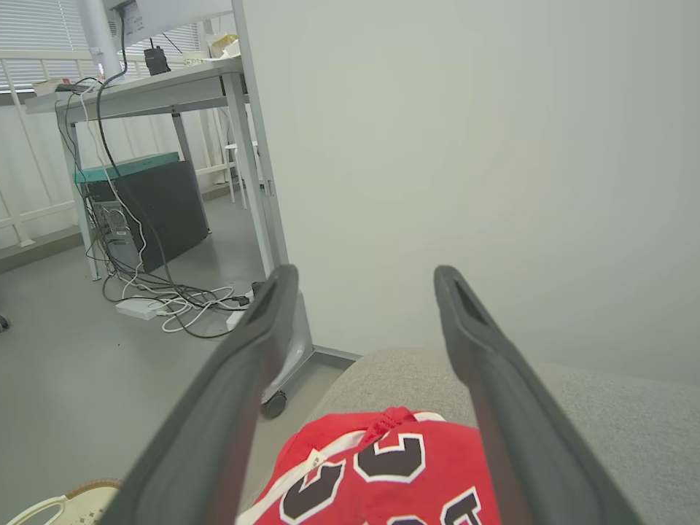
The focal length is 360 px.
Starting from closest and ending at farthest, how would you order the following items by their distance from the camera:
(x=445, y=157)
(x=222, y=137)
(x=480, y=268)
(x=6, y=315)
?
(x=445, y=157)
(x=480, y=268)
(x=6, y=315)
(x=222, y=137)

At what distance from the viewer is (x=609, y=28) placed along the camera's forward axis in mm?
426

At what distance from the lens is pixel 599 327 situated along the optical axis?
0.582 metres

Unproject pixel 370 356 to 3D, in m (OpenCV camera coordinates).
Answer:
(0.028, 0.124, 0.472)

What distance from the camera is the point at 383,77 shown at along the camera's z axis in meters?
0.593

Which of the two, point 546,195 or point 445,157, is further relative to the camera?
point 445,157

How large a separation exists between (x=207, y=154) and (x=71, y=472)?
2.981 m

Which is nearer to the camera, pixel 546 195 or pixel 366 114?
pixel 546 195

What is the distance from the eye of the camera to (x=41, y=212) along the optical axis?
7.343ft

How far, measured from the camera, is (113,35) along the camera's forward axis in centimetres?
110.1

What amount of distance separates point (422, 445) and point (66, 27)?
3038mm

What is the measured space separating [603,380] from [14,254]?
2.776m

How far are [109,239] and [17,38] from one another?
1.395 metres

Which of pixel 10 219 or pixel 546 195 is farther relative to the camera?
pixel 10 219

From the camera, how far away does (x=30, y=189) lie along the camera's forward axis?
86.43 inches

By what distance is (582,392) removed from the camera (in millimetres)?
336

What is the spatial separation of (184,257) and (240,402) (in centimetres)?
201.3

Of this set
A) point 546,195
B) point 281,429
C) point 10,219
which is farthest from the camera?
point 10,219

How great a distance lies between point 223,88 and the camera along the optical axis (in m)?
0.913

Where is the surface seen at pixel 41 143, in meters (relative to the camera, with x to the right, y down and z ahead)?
(-1.853, -0.719, 2.189)

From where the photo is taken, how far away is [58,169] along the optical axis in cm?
227.8

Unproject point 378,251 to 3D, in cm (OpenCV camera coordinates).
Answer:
(6.0, -2.3, 73.9)

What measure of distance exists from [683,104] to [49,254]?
2.881m
